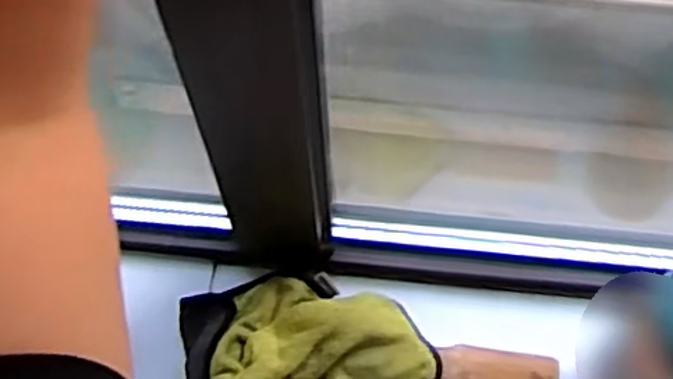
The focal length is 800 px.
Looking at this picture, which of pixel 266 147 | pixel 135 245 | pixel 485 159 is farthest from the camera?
pixel 485 159

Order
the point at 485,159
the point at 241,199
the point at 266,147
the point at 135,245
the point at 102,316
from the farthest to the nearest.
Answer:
the point at 485,159 → the point at 135,245 → the point at 241,199 → the point at 266,147 → the point at 102,316

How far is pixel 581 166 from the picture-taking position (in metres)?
0.732

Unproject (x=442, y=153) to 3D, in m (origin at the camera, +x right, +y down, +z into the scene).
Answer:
(0.099, -0.033, 0.745)

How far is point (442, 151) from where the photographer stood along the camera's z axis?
74.5cm

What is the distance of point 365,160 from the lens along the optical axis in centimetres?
73.3

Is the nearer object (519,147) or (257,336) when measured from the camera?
(257,336)

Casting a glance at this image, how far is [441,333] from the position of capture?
0.694m

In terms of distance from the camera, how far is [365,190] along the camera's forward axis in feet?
2.410

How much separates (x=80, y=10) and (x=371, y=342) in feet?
1.481

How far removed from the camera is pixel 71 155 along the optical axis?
0.227 meters

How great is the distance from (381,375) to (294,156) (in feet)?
0.684

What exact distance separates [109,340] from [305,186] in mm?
336

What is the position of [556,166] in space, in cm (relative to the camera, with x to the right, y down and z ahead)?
(20.6, -2.1, 73.8)

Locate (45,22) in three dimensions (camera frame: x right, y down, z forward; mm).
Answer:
(-77, -44, 212)

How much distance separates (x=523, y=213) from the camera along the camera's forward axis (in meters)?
0.744

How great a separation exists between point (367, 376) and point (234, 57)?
0.304 m

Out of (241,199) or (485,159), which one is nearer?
(241,199)

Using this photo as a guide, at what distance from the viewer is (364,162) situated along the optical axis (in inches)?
28.81

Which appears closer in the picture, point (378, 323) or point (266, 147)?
point (266, 147)

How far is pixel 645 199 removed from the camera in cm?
70.8

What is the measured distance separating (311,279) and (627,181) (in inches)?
11.79

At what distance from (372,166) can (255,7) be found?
0.351 m
